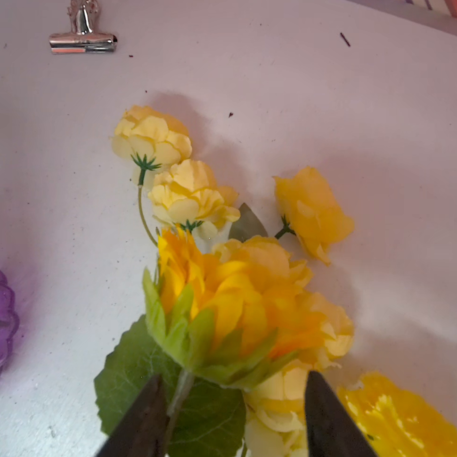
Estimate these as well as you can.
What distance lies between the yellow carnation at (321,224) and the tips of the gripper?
Approx. 11 cm.

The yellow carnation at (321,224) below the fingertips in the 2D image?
No.

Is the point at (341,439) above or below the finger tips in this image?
Below.

